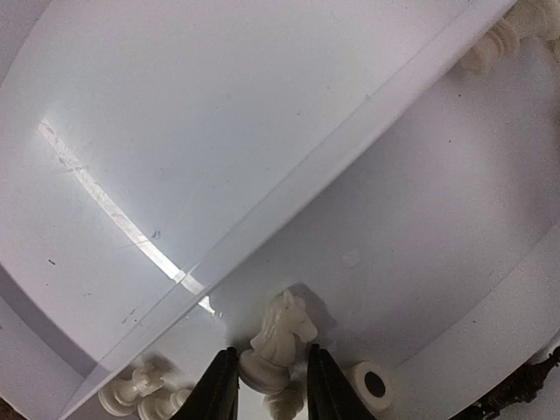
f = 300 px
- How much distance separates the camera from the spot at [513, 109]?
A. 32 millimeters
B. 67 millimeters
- B.
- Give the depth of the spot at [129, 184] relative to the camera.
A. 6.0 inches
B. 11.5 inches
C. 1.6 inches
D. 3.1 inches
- D.
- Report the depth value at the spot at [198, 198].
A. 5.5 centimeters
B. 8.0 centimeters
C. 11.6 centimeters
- B.
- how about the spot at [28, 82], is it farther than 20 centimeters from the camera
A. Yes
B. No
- B.
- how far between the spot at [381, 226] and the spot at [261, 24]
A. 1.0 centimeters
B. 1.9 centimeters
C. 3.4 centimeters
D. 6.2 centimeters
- D.
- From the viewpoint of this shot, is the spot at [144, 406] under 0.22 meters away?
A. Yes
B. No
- A.
